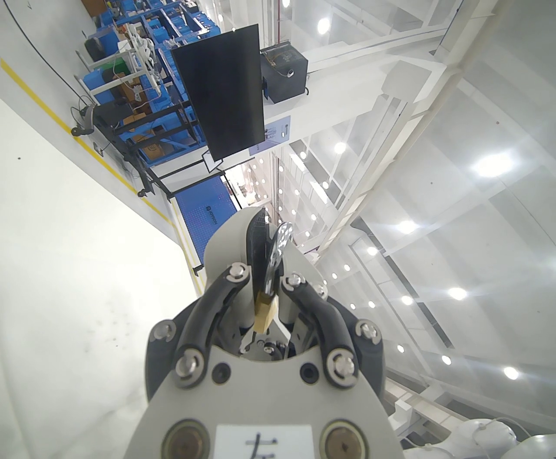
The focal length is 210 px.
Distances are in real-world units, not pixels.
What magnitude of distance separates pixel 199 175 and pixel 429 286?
28.471ft

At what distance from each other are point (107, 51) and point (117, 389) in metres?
5.104

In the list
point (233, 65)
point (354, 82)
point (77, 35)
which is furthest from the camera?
point (354, 82)

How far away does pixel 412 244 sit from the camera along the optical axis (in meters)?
7.812

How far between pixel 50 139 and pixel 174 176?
219.6cm

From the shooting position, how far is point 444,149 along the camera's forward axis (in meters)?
6.238

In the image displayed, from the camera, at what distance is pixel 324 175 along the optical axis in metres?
8.237

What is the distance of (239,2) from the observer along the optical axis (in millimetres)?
5601

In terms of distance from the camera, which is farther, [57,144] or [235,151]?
[235,151]

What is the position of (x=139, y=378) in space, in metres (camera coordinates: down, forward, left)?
(0.223, 0.295, 0.195)

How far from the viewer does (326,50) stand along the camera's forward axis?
4019 mm

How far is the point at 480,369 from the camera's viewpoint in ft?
19.958

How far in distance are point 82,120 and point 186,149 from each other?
140.7 centimetres

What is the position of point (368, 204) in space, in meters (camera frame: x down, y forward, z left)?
(-1.052, 8.685, -4.145)

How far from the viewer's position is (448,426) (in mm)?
6234

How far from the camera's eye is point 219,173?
154.68 inches

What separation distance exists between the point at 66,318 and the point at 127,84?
3.348 metres

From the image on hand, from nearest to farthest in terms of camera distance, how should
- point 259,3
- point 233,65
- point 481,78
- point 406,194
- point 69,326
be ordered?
point 69,326 → point 233,65 → point 481,78 → point 259,3 → point 406,194

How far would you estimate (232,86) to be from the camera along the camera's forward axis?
7.048 feet

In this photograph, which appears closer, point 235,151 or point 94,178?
point 94,178

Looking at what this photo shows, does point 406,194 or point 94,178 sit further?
point 406,194

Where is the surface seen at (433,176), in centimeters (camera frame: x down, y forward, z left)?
(-178.6, 673.8, -549.2)

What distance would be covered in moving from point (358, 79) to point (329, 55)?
77.0cm
